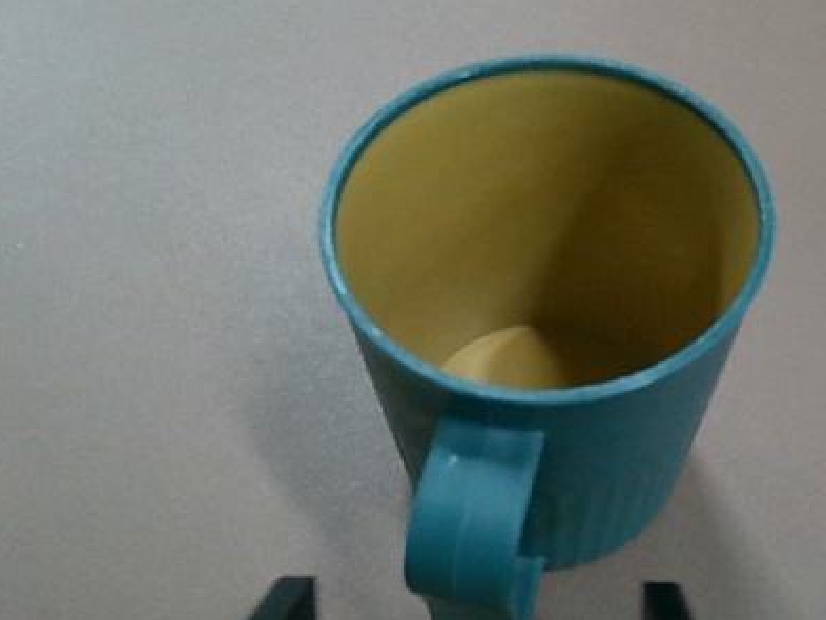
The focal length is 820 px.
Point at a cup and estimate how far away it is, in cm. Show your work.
Position in the image: (549, 223)
Opposite edges: (503, 59), (628, 541)
Apparent span = sqrt((628 - 503)**2 + (541 - 59)**2) = 498 px
Actual span ~ 11.6 cm
Distance from the camera = focal length * actual span / apparent span = 820 * 11.6 / 498 = 19.1 cm
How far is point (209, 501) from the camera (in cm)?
21.9
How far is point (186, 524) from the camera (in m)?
0.21
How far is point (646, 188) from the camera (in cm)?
18.7
